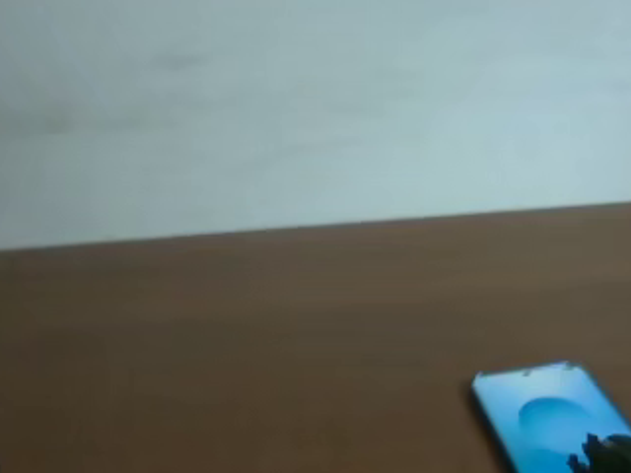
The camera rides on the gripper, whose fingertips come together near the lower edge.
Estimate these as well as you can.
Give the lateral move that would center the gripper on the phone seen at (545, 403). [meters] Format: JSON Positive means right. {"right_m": 0.147}
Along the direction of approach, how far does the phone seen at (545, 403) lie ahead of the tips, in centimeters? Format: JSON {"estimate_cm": 22.9}
